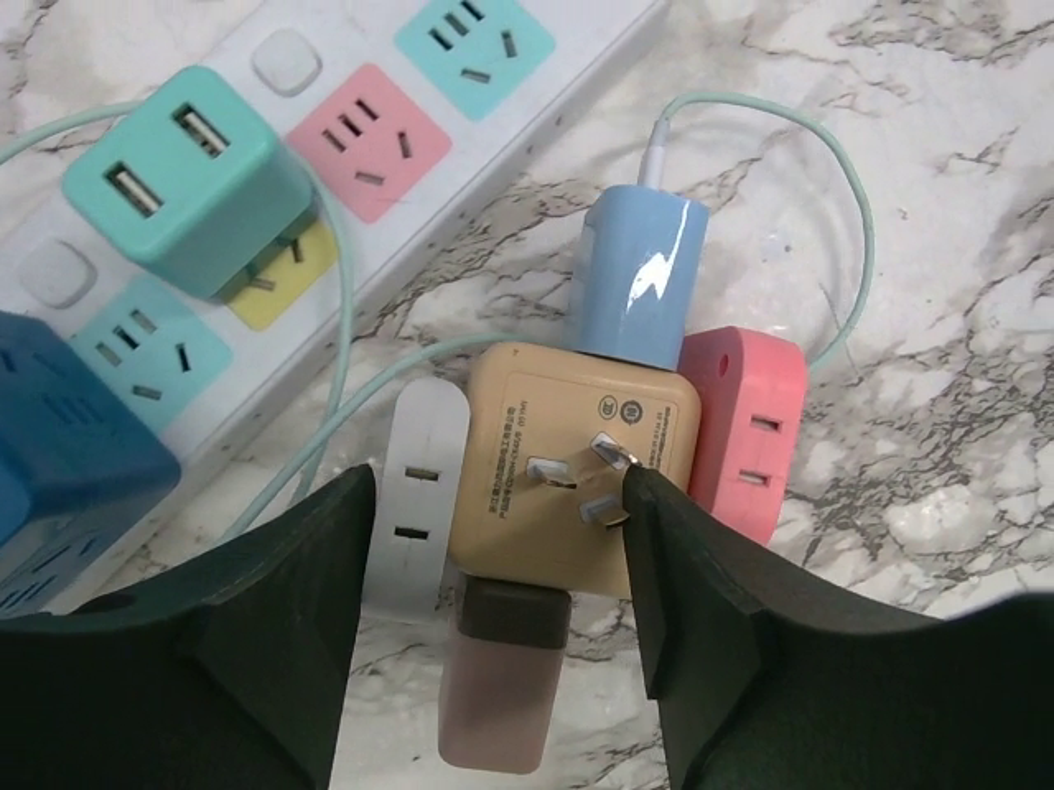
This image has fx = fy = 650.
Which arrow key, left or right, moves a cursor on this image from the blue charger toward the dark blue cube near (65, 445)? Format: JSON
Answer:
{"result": "left"}
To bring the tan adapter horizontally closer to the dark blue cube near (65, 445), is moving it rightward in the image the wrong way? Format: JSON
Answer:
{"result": "yes"}
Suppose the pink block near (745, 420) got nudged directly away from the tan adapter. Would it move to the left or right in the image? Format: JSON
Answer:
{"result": "right"}
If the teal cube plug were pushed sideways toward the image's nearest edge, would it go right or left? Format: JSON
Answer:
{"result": "left"}
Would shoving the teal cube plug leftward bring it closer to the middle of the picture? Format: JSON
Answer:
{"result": "no"}
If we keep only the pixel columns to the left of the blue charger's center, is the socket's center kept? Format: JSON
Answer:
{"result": "yes"}
